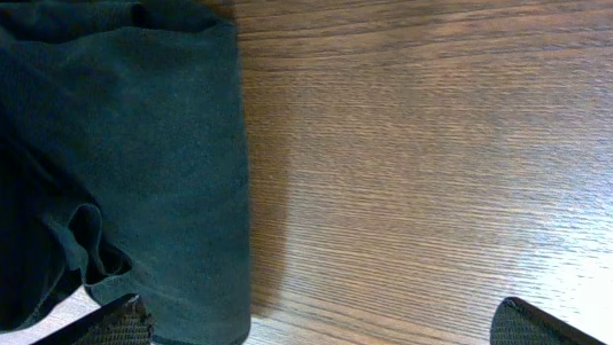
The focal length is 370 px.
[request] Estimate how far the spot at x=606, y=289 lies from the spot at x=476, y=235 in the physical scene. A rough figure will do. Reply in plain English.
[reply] Approximately 6 centimeters.
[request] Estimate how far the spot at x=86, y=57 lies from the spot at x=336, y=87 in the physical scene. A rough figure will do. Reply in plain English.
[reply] Approximately 11 centimeters.
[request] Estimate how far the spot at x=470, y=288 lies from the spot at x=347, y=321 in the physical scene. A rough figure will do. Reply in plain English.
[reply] Approximately 8 centimeters.
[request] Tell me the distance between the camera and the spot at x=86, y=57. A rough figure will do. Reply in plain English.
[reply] Somewhere near 16 centimeters.
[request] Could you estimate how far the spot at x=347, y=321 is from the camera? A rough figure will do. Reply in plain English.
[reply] Roughly 22 centimeters from the viewpoint.
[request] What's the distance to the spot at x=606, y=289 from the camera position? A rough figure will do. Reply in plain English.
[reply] Close to 15 centimeters.
